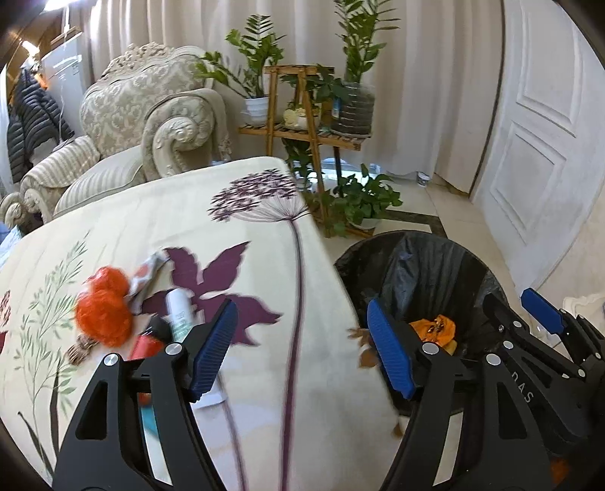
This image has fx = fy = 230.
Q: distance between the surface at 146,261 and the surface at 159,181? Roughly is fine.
~22 centimeters
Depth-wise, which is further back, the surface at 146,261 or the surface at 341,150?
the surface at 341,150
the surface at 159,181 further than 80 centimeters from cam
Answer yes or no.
no
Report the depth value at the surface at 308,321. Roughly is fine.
~16 centimeters
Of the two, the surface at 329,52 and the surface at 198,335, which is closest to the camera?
the surface at 198,335
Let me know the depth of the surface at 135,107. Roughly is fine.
~99 centimeters
